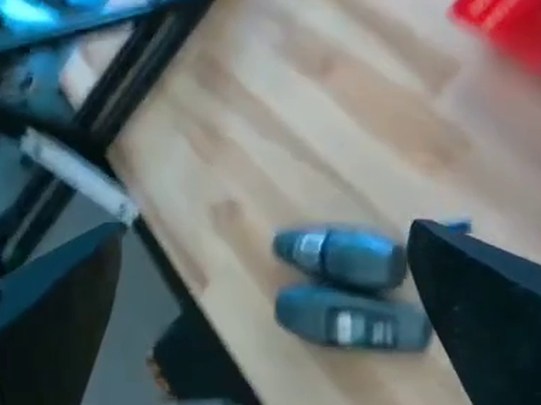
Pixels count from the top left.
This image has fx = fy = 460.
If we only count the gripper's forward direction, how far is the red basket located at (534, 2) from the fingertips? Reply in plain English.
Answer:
Moving straight along its axis, the tool tip reaches the level of the red basket located at (534, 2) after 26.5 cm.
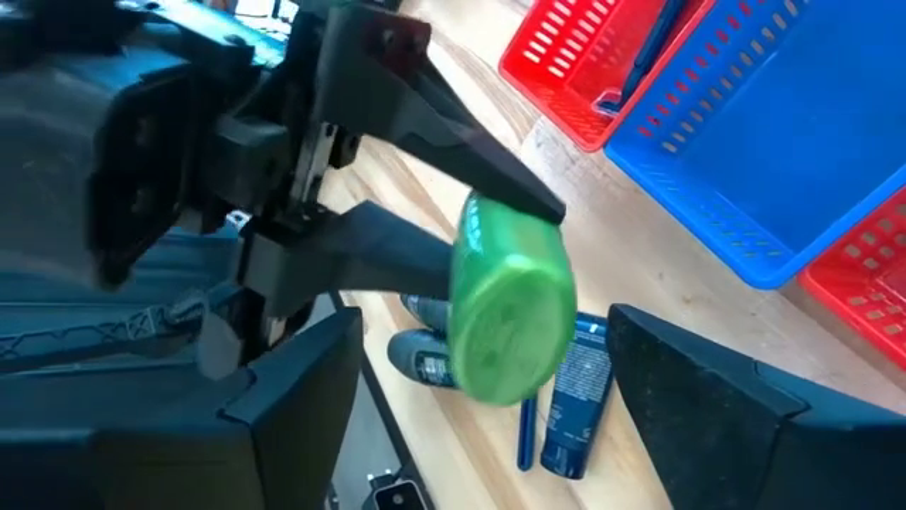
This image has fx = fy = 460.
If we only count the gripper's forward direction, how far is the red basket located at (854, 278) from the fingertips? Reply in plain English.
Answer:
Moving straight along its axis, the tool tip reaches the level of the red basket located at (854, 278) after 8.3 cm.
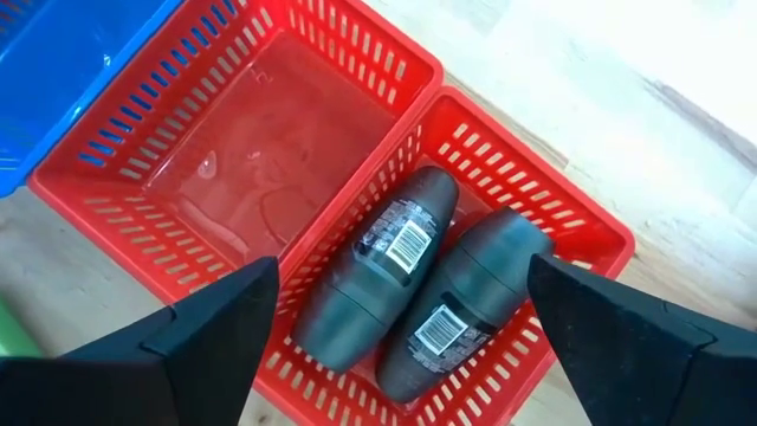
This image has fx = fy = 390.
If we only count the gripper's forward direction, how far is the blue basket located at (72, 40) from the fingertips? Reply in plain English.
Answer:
Moving straight along its axis, the tool tip reaches the level of the blue basket located at (72, 40) after 14.5 cm.
